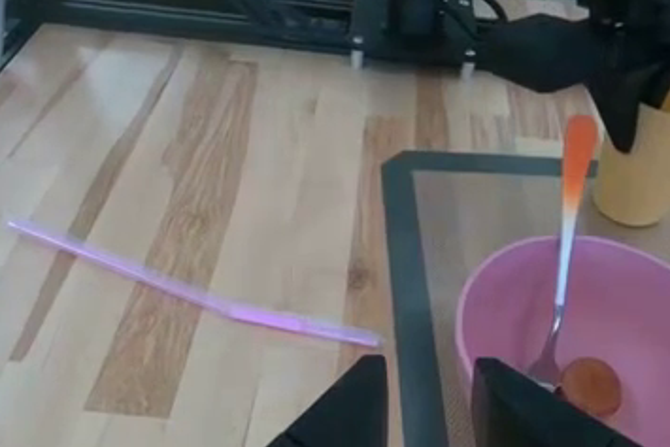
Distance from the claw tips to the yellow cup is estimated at 15 in.
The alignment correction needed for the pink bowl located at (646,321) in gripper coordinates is 6 in right and 4 in down.
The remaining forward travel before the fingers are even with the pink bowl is 9 in.
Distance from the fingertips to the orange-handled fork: 11 in.
